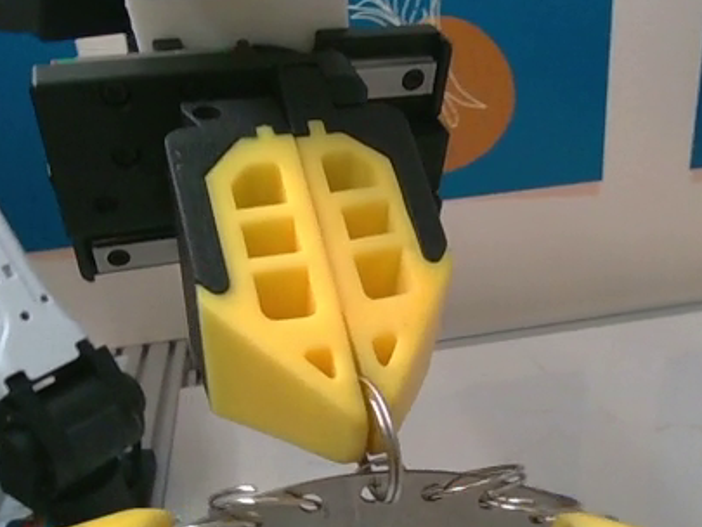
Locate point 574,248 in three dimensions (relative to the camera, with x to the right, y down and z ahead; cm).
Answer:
(26.6, -1.7, 81.2)

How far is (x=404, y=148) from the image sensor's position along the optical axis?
0.484ft

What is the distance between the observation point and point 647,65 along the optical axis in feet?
2.43

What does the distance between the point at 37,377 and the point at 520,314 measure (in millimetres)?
583

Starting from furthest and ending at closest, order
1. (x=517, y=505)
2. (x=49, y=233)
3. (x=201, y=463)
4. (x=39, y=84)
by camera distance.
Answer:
(x=49, y=233)
(x=201, y=463)
(x=39, y=84)
(x=517, y=505)

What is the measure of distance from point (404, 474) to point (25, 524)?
508 mm

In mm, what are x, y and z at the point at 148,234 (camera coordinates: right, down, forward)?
(-52, -7, 175)

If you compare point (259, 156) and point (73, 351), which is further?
point (73, 351)

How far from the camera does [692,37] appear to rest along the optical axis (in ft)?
2.42

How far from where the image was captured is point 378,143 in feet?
0.48

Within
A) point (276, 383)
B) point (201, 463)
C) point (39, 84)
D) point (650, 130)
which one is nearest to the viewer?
point (276, 383)

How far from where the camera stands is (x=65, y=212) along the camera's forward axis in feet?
0.54

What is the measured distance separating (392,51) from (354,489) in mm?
117

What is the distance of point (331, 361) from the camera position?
120mm

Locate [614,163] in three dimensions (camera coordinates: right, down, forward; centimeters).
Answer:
(30.0, -11.3, 78.0)

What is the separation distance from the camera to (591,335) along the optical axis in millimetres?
713

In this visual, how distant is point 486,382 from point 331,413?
1.814 ft

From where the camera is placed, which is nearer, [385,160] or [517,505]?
[517,505]

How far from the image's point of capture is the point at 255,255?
132mm

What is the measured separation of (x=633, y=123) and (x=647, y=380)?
0.991 feet

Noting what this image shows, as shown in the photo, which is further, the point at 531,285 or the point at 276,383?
the point at 531,285

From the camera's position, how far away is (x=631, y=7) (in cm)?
71.6

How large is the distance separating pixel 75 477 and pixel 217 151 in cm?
34.2
